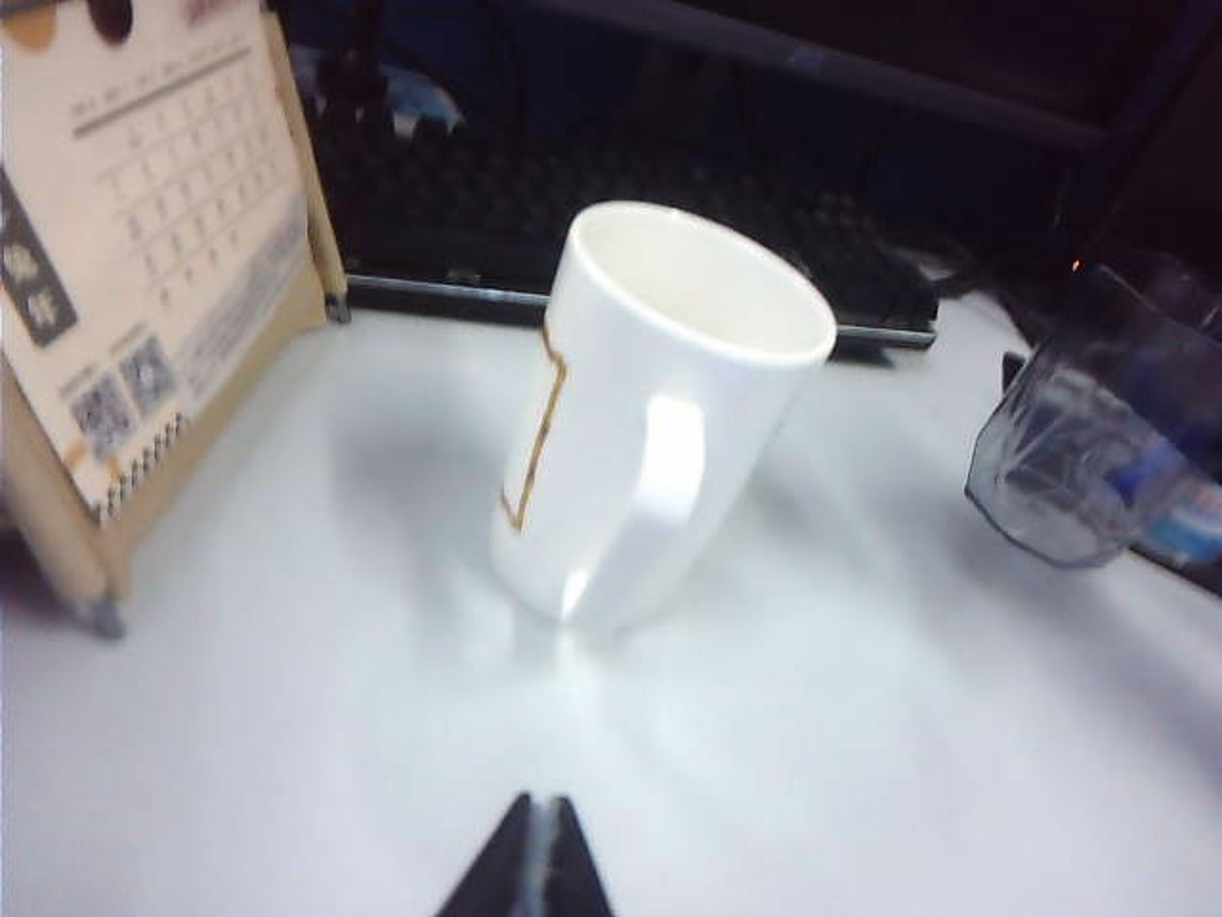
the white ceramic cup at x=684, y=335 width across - 2.7 inches
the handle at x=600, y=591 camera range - 9.6 inches
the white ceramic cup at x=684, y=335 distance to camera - 8.6 inches
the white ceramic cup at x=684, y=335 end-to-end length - 5.2 inches
